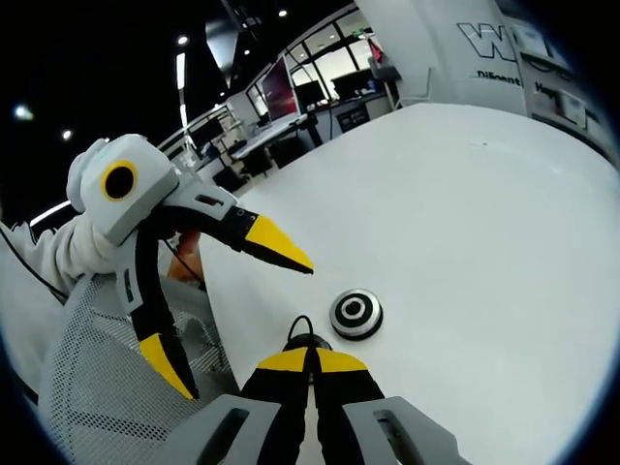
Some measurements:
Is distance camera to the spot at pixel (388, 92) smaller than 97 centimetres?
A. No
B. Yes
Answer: A. No
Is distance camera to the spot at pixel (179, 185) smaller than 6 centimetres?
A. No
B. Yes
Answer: A. No
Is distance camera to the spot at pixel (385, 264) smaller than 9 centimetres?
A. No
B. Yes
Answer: A. No
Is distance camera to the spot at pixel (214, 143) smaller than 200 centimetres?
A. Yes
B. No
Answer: B. No
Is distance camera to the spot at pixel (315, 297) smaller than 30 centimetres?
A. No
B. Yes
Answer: B. Yes
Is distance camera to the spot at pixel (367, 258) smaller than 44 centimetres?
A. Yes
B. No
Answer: A. Yes
